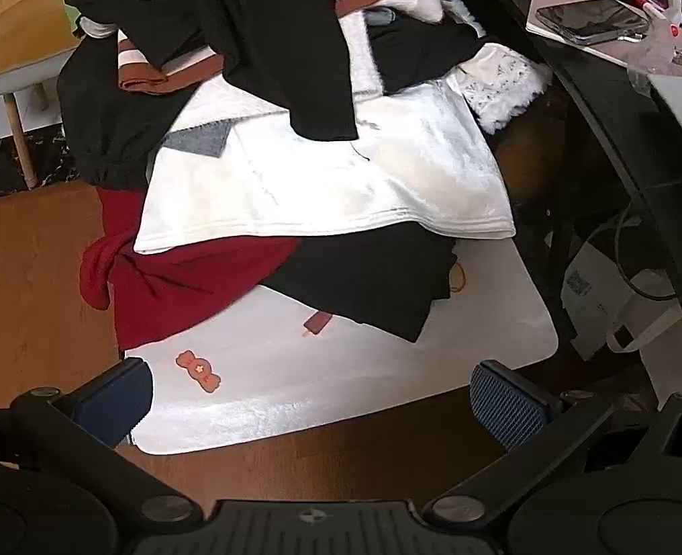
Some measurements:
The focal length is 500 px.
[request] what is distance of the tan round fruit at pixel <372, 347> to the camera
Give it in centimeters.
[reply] can't see any tan round fruit
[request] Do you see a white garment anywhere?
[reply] yes
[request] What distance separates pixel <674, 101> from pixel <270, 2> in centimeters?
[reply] 44 cm
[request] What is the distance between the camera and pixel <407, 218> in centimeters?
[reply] 53 cm
